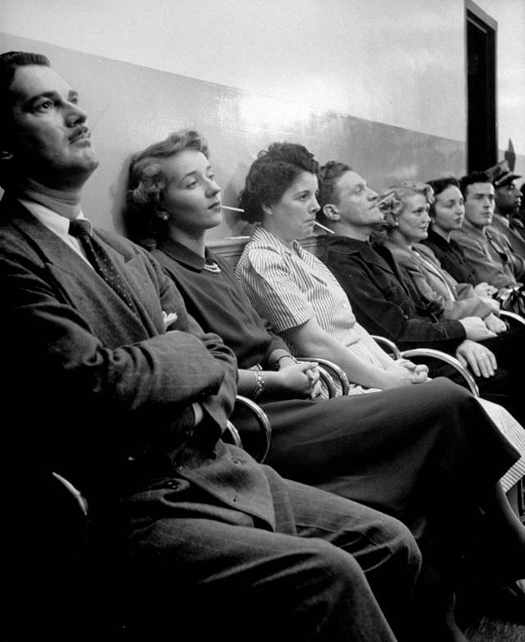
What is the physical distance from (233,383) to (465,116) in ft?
16.0

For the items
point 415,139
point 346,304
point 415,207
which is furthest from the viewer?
point 415,139

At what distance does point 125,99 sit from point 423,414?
51.9 inches

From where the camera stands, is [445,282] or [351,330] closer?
[351,330]

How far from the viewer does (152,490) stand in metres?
1.51

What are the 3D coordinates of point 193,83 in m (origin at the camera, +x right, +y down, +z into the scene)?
(-0.24, -0.83, 2.84)

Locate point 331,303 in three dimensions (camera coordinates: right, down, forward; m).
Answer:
(0.25, -0.06, 2.88)

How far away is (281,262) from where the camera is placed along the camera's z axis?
2760mm

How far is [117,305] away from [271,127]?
6.50ft

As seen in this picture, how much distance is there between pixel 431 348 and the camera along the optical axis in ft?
10.7

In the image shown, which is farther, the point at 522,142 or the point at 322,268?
the point at 522,142

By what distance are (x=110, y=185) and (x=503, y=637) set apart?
171cm

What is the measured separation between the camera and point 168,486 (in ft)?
5.00

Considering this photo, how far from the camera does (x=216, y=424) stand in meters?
1.63

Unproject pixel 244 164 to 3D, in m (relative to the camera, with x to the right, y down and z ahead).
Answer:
(-0.07, -0.62, 3.19)

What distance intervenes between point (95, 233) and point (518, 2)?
24.1 ft

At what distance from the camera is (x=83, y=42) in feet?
7.68

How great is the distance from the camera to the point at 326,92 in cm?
389

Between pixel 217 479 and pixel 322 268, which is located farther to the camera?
pixel 322 268

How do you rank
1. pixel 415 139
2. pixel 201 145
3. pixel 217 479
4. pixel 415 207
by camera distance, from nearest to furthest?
pixel 217 479, pixel 201 145, pixel 415 207, pixel 415 139

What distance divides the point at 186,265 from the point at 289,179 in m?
0.78

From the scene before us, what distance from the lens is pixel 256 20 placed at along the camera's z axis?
10.7 feet

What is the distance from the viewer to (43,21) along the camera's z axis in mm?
2193
